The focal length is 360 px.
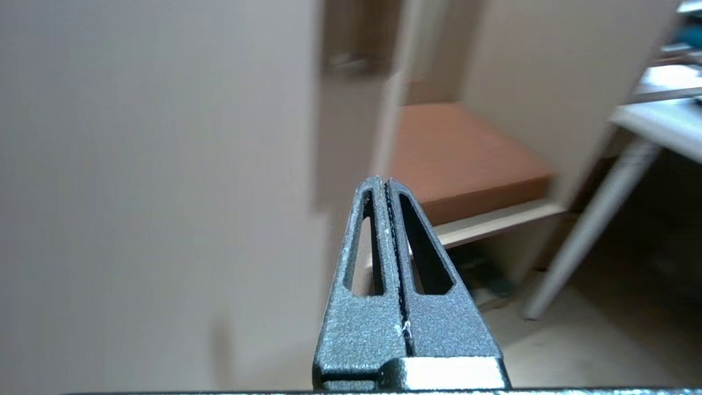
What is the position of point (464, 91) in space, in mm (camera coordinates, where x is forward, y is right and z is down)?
(1187, 375, -367)

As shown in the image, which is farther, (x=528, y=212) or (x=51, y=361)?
(x=528, y=212)

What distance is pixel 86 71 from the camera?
25.0cm

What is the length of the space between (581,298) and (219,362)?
1254mm

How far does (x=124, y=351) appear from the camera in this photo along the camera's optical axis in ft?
1.375

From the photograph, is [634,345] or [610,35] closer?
[610,35]

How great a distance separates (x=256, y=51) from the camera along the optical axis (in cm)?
29.5

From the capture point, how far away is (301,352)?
0.612 m

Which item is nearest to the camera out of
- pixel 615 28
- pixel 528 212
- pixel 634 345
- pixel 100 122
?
pixel 100 122

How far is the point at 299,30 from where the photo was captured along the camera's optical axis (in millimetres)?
300

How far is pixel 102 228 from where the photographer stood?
1.053 ft

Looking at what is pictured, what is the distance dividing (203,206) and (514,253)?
3.319 feet

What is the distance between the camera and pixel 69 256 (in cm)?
32.2

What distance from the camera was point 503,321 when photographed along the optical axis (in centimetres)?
114.3

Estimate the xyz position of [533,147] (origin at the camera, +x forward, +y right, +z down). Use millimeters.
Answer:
(983, 502, -151)

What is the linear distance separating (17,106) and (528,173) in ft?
3.070

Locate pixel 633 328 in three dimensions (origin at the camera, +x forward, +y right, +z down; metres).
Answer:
(1.199, 0.953, 0.427)

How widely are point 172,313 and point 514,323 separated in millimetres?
1065

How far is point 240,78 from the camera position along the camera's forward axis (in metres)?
0.302

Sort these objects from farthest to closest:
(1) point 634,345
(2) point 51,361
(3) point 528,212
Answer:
(1) point 634,345 → (3) point 528,212 → (2) point 51,361

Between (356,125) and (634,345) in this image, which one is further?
(634,345)

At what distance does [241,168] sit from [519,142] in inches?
35.48

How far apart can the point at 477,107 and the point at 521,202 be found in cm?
37.3
